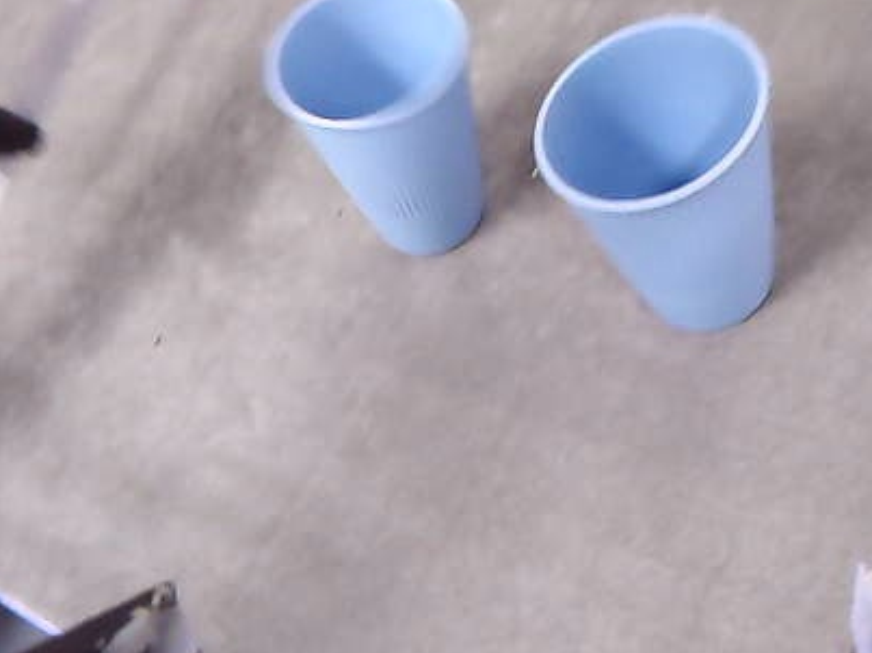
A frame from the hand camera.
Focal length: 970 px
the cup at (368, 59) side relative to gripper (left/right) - left
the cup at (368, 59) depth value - 44.2 cm
